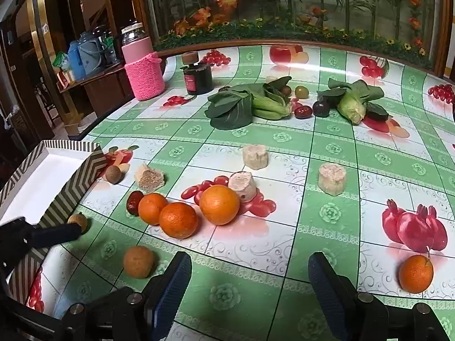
(1) Reading the image from left to right, which do you come to first, the small brown fruit at (138, 258) or the orange at (219, 202)?
Solution: the small brown fruit
(2) Suppose a cable pulls the dark jar and the small brown fruit at (138, 258) toward the lens at the same speed. Does the dark jar arrive first?
Solution: no
(3) Would the orange at (219, 202) take up more of the picture if it were relocated to the dark jar's position?
Solution: no
(4) With x increasing to the right across the image, is the x-coordinate of the small brown fruit at (138, 258) less than that of the orange at (219, 202)?
Solution: yes
(5) If a camera's view just spans the small brown fruit at (138, 258), would the dark jar at that same distance fit inside it too?
Solution: no
(6) Would a negative result for the width of the dark jar minus the width of the small brown fruit at (138, 258) indicate a calculation mistake?
Solution: yes
